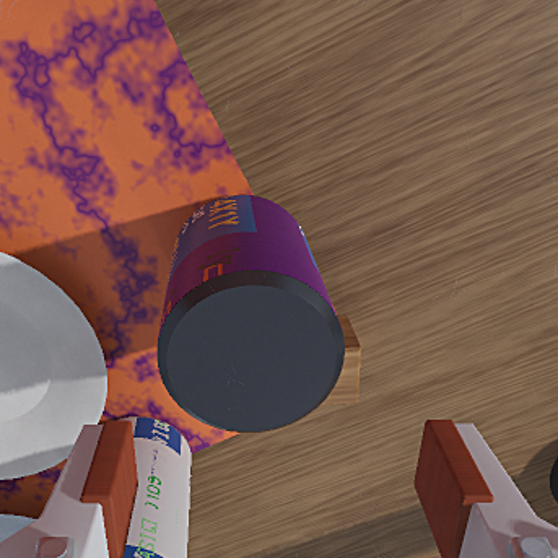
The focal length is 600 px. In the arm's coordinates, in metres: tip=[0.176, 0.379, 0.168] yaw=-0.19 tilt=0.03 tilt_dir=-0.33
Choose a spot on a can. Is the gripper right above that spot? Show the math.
Can: pixel (248, 319)
Spot straight below the gripper: (255, 301)
Error right in the picture ≈ -0.003 m
Error up in the picture ≈ -0.008 m
Picture right, in the arm's axes = (cos(yaw), sin(yaw)) = (cos(-0.19), sin(-0.19)) = (0.982, -0.189)
Picture up, in the arm's axes = (-sin(yaw), cos(yaw)) = (0.189, 0.982)
Move = error right * picture right + error up * picture up = -0.003 * (0.982, -0.189) + (-0.008) * (0.189, 0.982) = (-0.004, -0.007) m
New position = tip + move = (0.176, 0.379) + (-0.004, -0.007) = (0.172, 0.372) m
Distance to move = sqrt((-0.004)^2 + (-0.007)^2) = 0.008 m
Lined up (within 0.02 m)? 0.008 < 0.02, so yes
